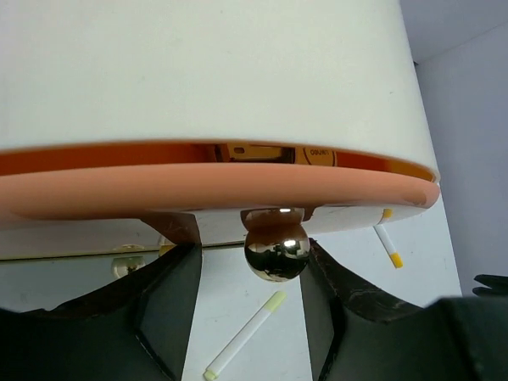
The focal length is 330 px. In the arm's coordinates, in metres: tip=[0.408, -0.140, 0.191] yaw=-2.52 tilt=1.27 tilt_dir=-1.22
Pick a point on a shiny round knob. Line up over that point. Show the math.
Shiny round knob: at (277, 249)
Where the gripper would land: (248, 244)
Gap right in the image ≈ -0.016 m, after correcting for the viewing angle (in raw pixels, the point is right of the landing spot)
Gap up in the image ≈ -0.008 m
Image right, in the arm's axes = (cos(yaw), sin(yaw)) = (cos(-2.52), sin(-2.52)) = (-0.813, -0.582)
Image up, in the arm's axes = (-sin(yaw), cos(yaw)) = (0.582, -0.813)
Move = gap right × image right + gap up × image up = -0.016 × (-0.813, -0.582) + (-0.008) × (0.582, -0.813) = (0.008, 0.016) m
Target = tip + move = (0.408, -0.140) + (0.008, 0.016) = (0.416, -0.124) m
Distance to move = √(0.008² + 0.016²) = 0.018 m
Lined up before the move (within 0.02 m)? 0.018 < 0.02, so yes
